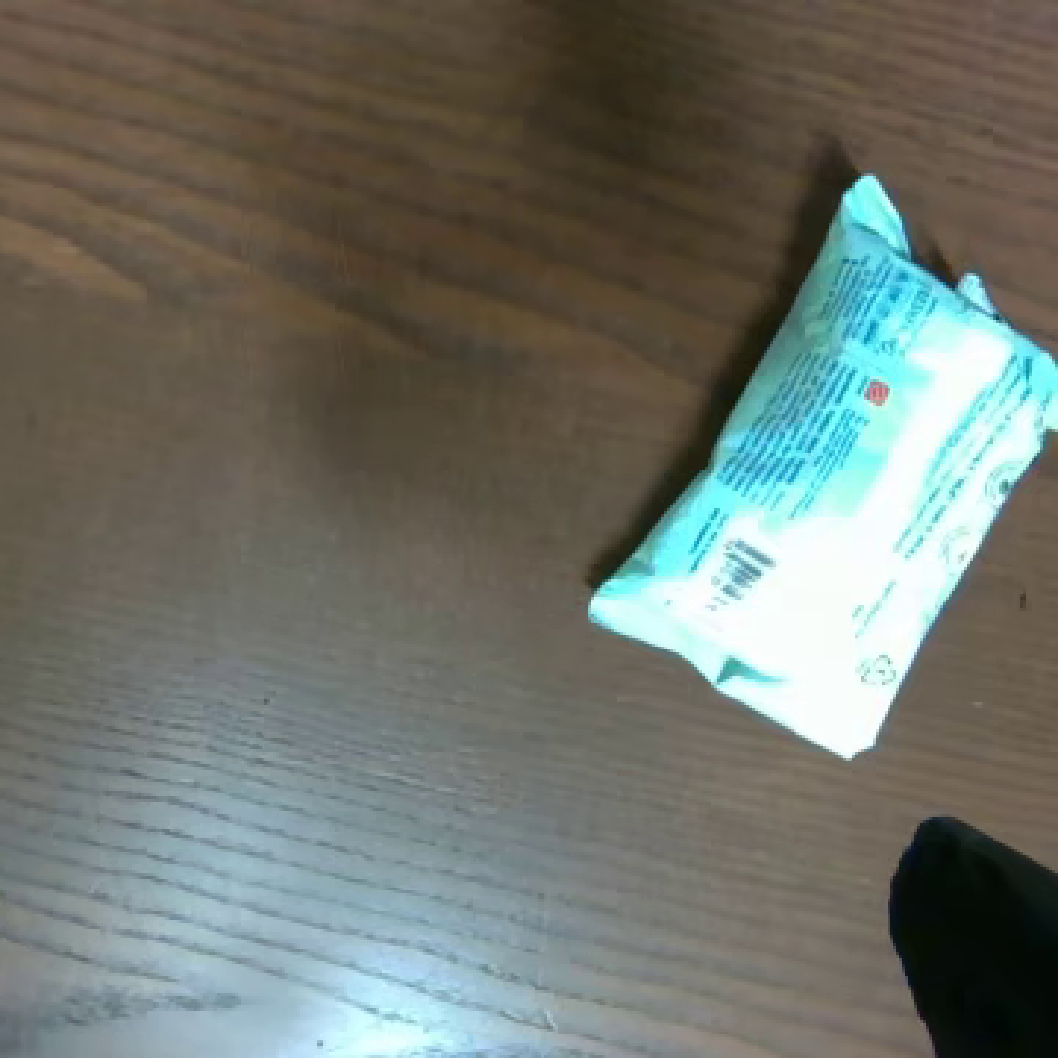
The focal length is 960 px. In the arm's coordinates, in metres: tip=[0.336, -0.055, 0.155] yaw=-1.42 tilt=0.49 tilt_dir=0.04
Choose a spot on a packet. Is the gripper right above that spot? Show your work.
Packet: pixel (792, 574)
Where the gripper would land: (395, 674)
Error right in the image: about 0.099 m
Error up in the image: about 0.030 m
Image right, in the arm's axes = (cos(yaw), sin(yaw)) = (cos(-1.42), sin(-1.42)) = (0.150, -0.989)
Image up, in the arm's axes = (-sin(yaw), cos(yaw)) = (0.989, 0.150)
Move = error right * image right + error up * image up = 0.099 * (0.150, -0.989) + 0.030 * (0.989, 0.150) = (0.045, -0.093) m
Goal = tip + move = (0.336, -0.055) + (0.045, -0.093) = (0.381, -0.148) m
Distance to move = sqrt(0.045^2 + (-0.093)^2) = 0.103 m
Lined up (within 0.02 m)? 0.103 >= 0.02, so no
